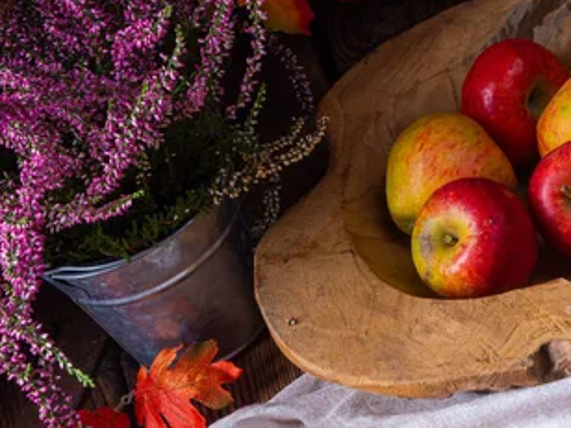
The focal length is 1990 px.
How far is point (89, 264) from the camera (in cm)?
119.0
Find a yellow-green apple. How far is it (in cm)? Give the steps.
Position in the image: (438, 162)
Endpoints: (386, 188), (492, 139)
Apparent size = sqrt((492 - 386)**2 + (188 - 139)**2) = 117 px
Physical size ~ 7.2 cm
Distance from the camera = focal length * physical size / apparent size = 1990 * 7.2 / 117 = 122.5 cm
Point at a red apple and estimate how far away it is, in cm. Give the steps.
Position in the image: (473, 239)
Endpoints: (414, 239), (536, 239)
Apparent size = 536 - 414 = 122 px
Physical size ~ 7.2 cm
Distance from the camera = focal length * physical size / apparent size = 1990 * 7.2 / 122 = 117.4 cm
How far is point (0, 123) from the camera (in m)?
1.113
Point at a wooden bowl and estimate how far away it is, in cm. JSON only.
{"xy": [568, 306], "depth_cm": 112.0}
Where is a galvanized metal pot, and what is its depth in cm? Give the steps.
Position in the image: (175, 289)
Endpoints: (76, 302), (251, 275)
Apparent size = sqrt((251 - 76)**2 + (302 - 275)**2) = 177 px
Physical size ~ 10.9 cm
Distance from the camera = focal length * physical size / apparent size = 1990 * 10.9 / 177 = 122.5 cm
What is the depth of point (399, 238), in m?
1.258
